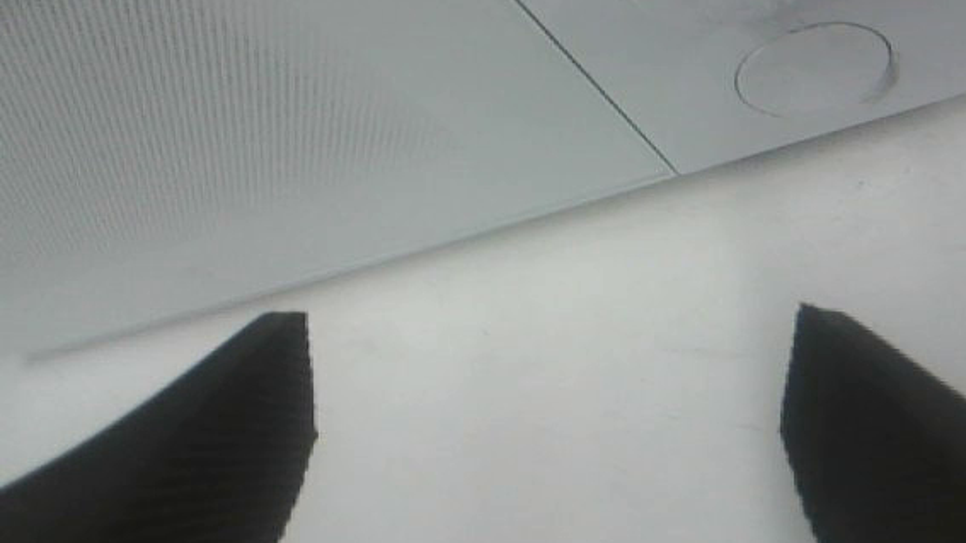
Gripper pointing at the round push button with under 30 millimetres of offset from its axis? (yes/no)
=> No.
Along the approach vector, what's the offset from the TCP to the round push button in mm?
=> ~91 millimetres.
